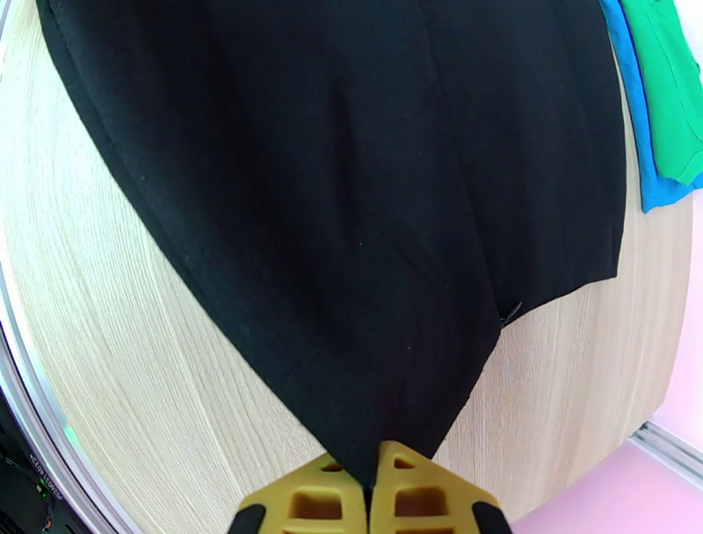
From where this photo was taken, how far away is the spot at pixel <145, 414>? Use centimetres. 18.0 cm or so.
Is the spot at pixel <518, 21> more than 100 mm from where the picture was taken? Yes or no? Yes
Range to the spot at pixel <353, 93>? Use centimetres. The spot at pixel <353, 93> sits about 17.6 cm away.
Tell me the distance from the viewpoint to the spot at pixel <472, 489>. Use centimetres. 6.4 cm from the camera.
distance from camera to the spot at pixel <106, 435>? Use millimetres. About 173 mm from the camera.
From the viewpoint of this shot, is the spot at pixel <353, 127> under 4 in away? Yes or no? No
